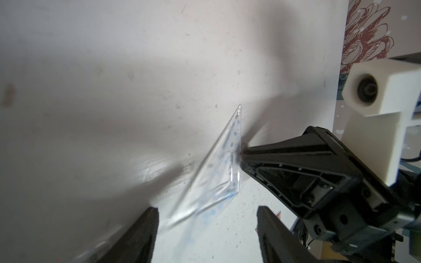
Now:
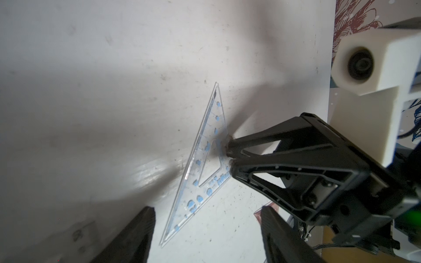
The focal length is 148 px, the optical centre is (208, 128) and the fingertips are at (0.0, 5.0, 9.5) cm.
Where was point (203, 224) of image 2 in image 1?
[206, 242]
